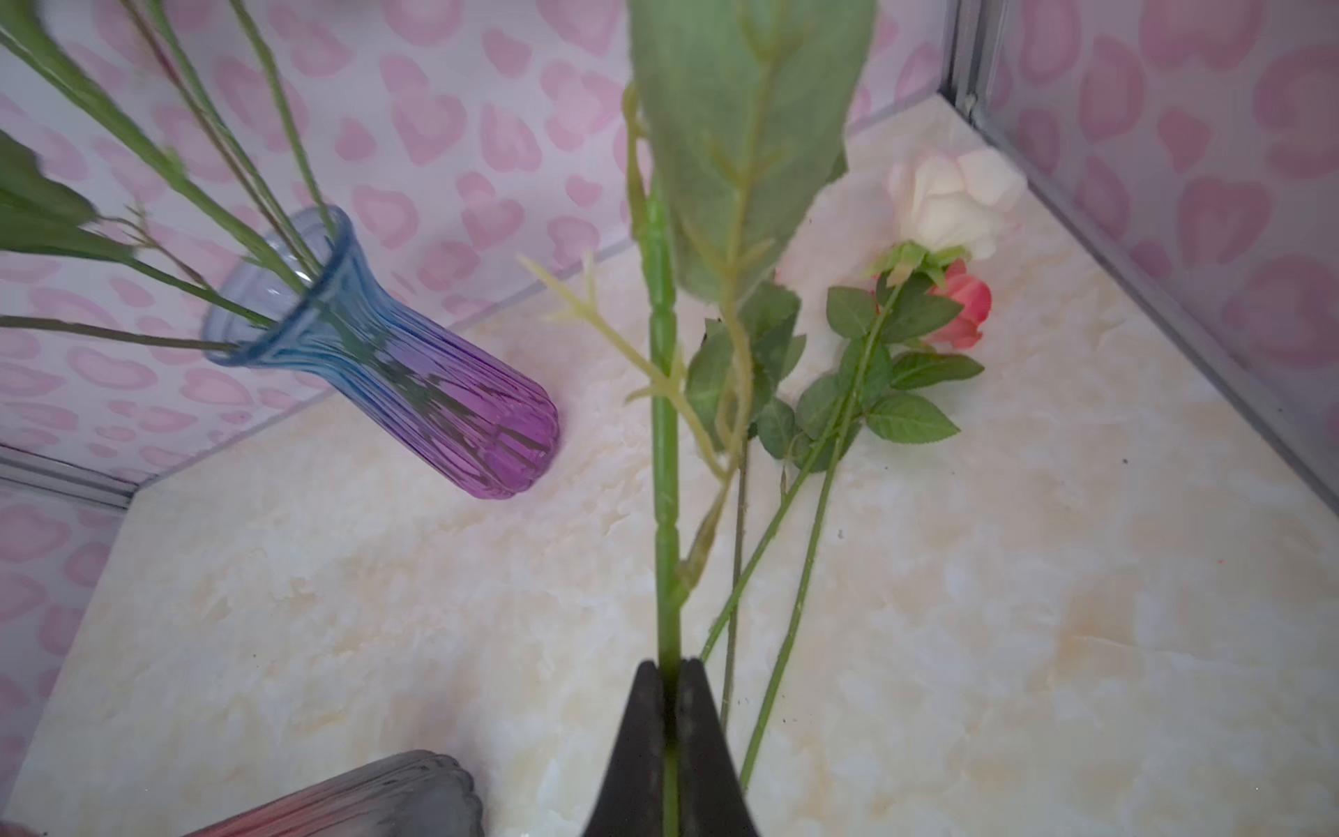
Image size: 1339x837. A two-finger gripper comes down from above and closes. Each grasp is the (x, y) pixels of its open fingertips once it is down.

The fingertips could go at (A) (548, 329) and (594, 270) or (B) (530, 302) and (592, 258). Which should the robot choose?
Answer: A

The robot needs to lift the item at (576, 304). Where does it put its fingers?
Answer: [[546, 340], [612, 292]]

